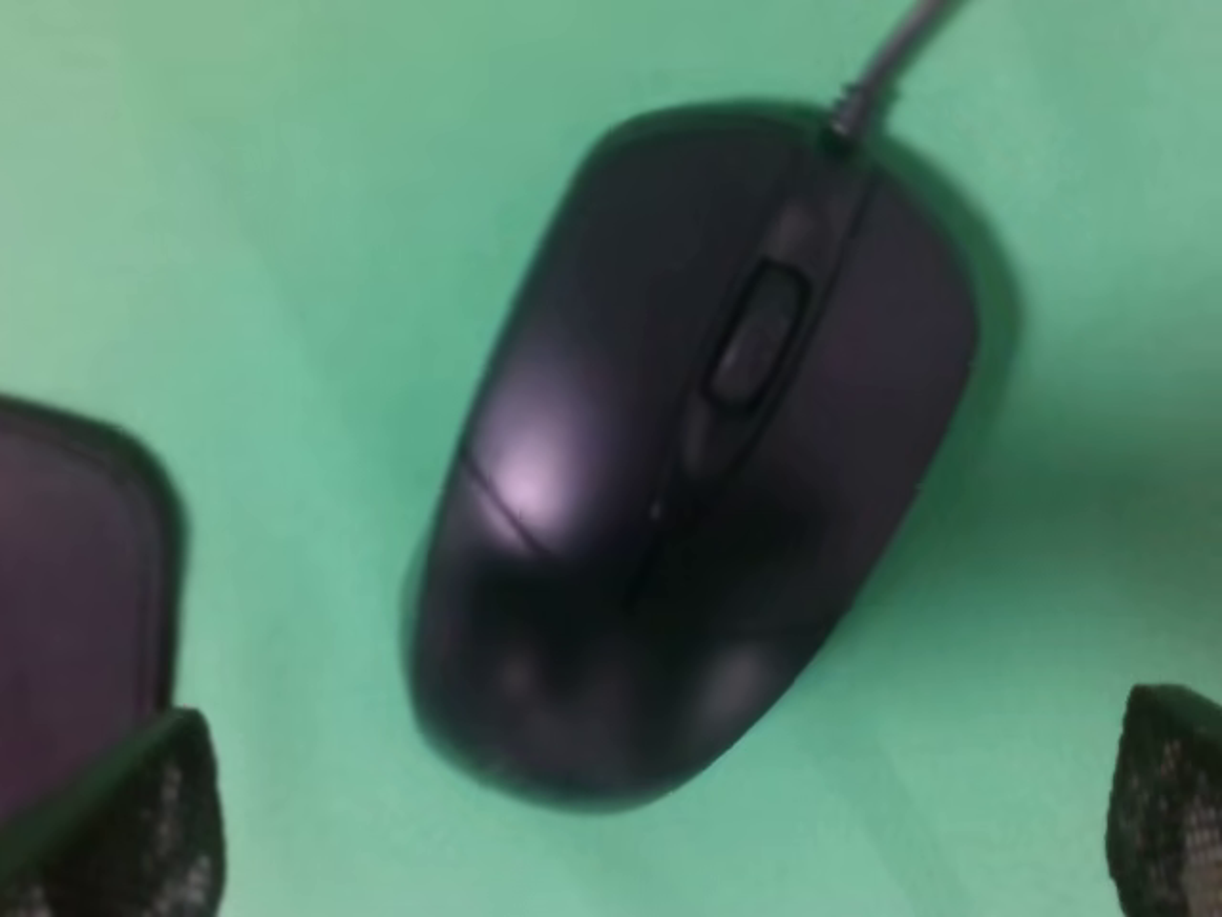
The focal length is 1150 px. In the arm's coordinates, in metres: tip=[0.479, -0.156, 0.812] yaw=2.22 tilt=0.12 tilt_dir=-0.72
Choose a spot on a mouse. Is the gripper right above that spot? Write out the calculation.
Mouse: at (728, 373)
Going straight down, the gripper lands at: (671, 601)
Gap right in the picture ≈ 0.006 m
Gap up in the picture ≈ 0.028 m
Picture right, in the arm's axes = (cos(yaw), sin(yaw)) = (cos(2.22), sin(2.22)) = (-0.605, 0.797)
Picture up, in the arm's axes = (-sin(yaw), cos(yaw)) = (-0.797, -0.605)
Move = gap right × picture right + gap up × picture up = 0.006 × (-0.605, 0.797) + 0.028 × (-0.797, -0.605) = (-0.026, -0.012) m
New position = tip + move = (0.479, -0.156) + (-0.026, -0.012) = (0.453, -0.168) m
Length of the move = √((-0.026)² + (-0.012)²) = 0.029 m
Lined up (within 0.02 m)? 0.029 ≥ 0.02, so no
